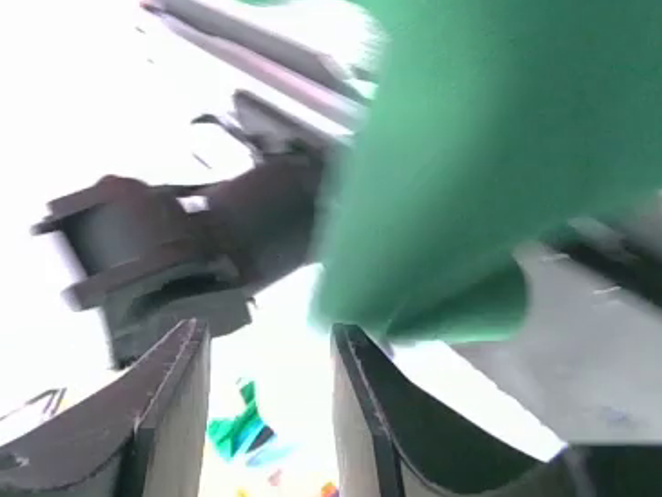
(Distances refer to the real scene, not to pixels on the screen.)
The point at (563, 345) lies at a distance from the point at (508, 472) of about 8.2 inches.
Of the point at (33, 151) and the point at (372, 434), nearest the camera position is the point at (372, 434).
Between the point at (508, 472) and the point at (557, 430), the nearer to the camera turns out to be the point at (508, 472).
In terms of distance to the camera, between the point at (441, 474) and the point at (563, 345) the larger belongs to the point at (563, 345).
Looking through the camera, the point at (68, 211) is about 12.9 inches away.
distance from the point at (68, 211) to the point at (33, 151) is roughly 12.4 inches
